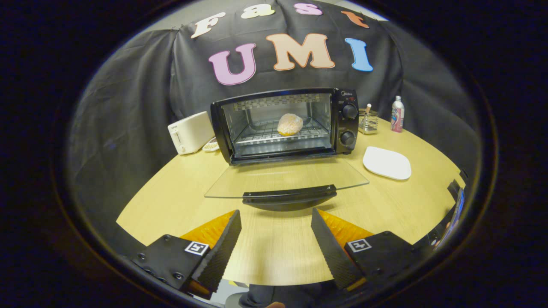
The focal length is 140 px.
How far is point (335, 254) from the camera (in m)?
0.07
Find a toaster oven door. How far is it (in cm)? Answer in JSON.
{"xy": [287, 179], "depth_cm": 30.2}
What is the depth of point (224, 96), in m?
0.71
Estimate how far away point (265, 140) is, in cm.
37.4
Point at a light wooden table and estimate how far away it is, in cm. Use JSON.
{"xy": [274, 252], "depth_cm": 15.5}
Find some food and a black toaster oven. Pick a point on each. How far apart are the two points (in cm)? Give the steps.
Food: at (290, 124), depth ≈ 31.6 cm
Black toaster oven: at (342, 124), depth ≈ 29.1 cm
Difference in the image plane ≈ 12.1 cm
Depth difference = 31.6 − 29.1 = 2.5 cm
Distance = √(difference in the image plane² + depth difference²) = √(12.1² + 2.5²) = 12.4 cm
